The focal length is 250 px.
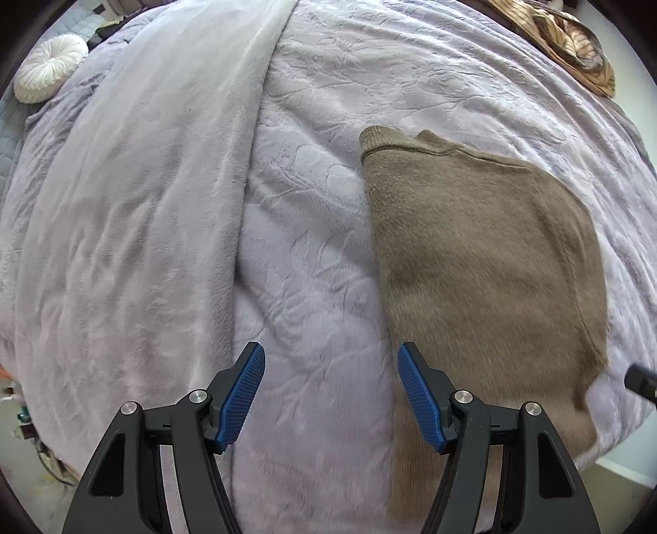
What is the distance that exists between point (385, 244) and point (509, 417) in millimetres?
132

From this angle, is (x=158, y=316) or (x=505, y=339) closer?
(x=505, y=339)

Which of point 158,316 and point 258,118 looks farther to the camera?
point 258,118

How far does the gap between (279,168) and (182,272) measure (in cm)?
12.5

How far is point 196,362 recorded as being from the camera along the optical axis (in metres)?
0.176

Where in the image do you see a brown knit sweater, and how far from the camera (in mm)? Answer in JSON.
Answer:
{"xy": [485, 263], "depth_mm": 147}

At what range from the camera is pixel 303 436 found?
161 mm

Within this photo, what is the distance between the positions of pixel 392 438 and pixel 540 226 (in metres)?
0.204

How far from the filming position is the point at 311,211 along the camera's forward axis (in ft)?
0.663

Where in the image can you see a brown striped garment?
[575,44]

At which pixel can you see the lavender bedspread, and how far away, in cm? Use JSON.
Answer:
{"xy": [311, 229], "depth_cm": 20.0}

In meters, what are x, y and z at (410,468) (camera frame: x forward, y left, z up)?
(0.123, -0.052, -0.123)

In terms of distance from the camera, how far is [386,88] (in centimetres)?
22.6

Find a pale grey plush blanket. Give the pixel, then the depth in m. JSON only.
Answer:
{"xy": [136, 214], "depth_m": 0.199}

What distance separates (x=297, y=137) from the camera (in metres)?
0.216

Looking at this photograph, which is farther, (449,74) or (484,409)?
(449,74)

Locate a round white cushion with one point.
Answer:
(49, 68)

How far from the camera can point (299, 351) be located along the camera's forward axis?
18.0cm

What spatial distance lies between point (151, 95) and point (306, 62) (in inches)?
9.21

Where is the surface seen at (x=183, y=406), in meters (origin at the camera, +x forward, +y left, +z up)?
(0.065, 0.048, -0.042)

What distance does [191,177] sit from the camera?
205mm

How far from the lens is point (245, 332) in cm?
18.5
